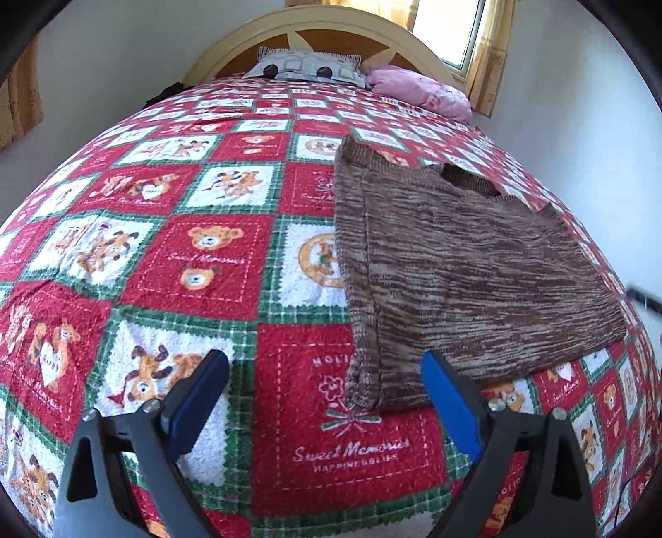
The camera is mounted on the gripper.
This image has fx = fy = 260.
Prompt: What's the camera depth reading for the spot at pixel <151, 187>?
Response: The camera's distance to the spot at pixel <151, 187> comes out to 0.199 m.

Prompt: Which of the pink pillow near <418, 91> and the spot at pixel <357, 277> is at the greater distance from the camera?
Response: Given the pink pillow near <418, 91> and the spot at pixel <357, 277>, the farther one from the lens is the pink pillow near <418, 91>.

Prompt: The pink pillow near <418, 91> is how far from the patterned pillow near <306, 68>?
Response: A string stretched from the patterned pillow near <306, 68> to the pink pillow near <418, 91> would measure 0.563 m.

Prompt: hey which is further back, the spot at pixel <196, 471> or the patterned pillow near <306, 68>
Response: Between the spot at pixel <196, 471> and the patterned pillow near <306, 68>, the greater distance from the camera belongs to the patterned pillow near <306, 68>.

